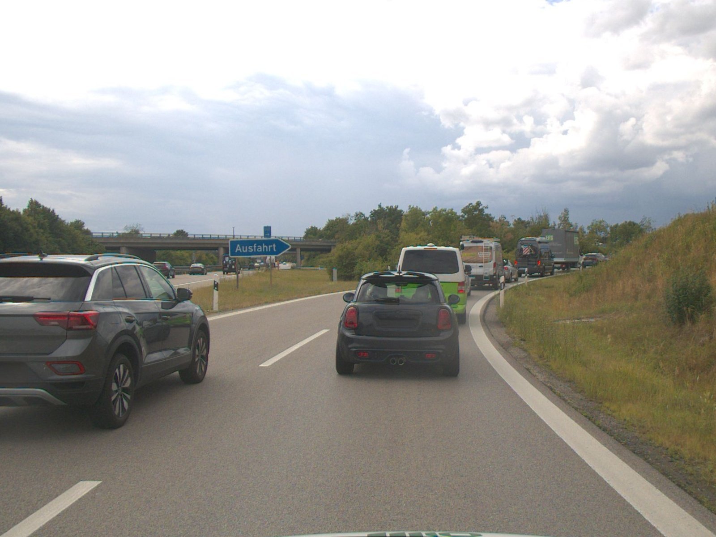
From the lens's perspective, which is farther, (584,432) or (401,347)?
(401,347)

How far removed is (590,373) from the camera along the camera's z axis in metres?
9.78

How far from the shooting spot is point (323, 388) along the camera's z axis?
904cm

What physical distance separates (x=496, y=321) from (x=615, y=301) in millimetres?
3757

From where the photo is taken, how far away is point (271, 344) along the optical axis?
13.9 metres

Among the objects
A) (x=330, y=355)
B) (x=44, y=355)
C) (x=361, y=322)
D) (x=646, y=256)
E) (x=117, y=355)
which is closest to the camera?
(x=44, y=355)

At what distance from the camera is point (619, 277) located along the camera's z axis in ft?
86.8

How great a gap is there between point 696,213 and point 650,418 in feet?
70.5

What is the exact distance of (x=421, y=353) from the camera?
9592mm

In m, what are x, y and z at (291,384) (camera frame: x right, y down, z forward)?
(-0.85, 1.42, 9.35)

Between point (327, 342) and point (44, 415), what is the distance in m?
8.99

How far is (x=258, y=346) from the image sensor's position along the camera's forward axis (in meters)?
13.5

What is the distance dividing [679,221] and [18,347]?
27600mm

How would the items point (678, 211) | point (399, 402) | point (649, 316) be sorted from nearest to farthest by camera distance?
1. point (399, 402)
2. point (649, 316)
3. point (678, 211)

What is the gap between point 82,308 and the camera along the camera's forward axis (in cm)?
614

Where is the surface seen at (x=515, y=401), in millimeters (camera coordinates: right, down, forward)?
(1799, 1441, 8182)

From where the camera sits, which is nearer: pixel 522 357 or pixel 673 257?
pixel 522 357

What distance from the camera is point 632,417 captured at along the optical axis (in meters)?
7.40

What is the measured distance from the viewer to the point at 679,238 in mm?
23888

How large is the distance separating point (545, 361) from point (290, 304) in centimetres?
1451

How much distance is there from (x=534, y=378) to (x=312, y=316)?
1147 centimetres

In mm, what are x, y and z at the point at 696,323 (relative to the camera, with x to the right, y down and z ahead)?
(7293, 1131, 15310)
